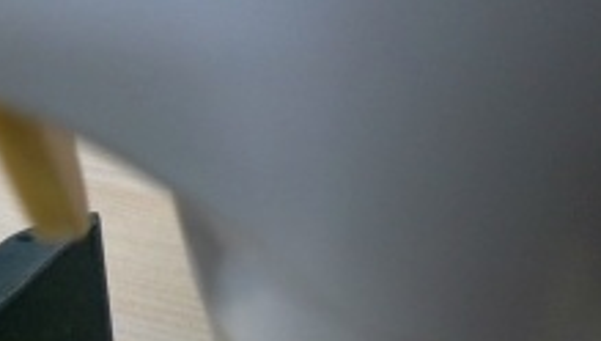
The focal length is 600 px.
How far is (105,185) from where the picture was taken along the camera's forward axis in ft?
0.805

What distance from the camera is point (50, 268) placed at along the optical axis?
0.075 metres

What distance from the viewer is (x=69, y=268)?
0.079 meters

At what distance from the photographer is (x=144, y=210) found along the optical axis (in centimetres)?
23.3

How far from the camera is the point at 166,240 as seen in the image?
220mm

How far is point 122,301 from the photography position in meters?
0.199
